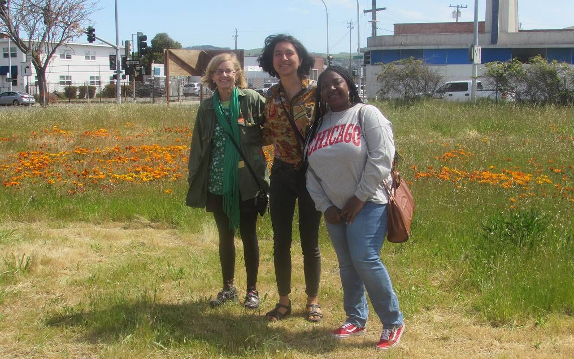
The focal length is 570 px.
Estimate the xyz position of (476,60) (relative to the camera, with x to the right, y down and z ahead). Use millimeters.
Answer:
(7831, -4921, 23609)

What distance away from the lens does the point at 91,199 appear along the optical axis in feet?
23.3

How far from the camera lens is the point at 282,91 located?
12.1ft

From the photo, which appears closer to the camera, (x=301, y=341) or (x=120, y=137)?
(x=301, y=341)

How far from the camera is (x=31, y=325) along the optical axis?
375cm

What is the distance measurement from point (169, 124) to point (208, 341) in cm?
1135

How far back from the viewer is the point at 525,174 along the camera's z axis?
7.37m

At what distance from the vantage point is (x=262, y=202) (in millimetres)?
3969

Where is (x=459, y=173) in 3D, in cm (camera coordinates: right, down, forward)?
(222, -7, 736)

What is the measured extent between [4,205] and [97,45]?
220 ft

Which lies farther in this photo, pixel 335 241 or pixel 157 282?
pixel 157 282

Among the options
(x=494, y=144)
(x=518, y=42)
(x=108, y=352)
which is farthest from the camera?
(x=518, y=42)

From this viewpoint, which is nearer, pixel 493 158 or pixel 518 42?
pixel 493 158

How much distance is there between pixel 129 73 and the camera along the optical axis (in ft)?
96.5

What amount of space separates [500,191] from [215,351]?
14.4 feet

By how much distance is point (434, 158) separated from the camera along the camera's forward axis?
8.88m

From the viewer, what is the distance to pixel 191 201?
3.94 metres

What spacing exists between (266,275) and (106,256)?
1589 mm

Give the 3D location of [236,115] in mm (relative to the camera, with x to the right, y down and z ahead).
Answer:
(-344, -432, 3857)

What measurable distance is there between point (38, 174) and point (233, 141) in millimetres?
4827

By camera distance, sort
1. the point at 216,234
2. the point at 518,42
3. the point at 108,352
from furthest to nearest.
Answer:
the point at 518,42 > the point at 216,234 > the point at 108,352

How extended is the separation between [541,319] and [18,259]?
13.4 ft

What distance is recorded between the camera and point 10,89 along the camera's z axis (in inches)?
1987
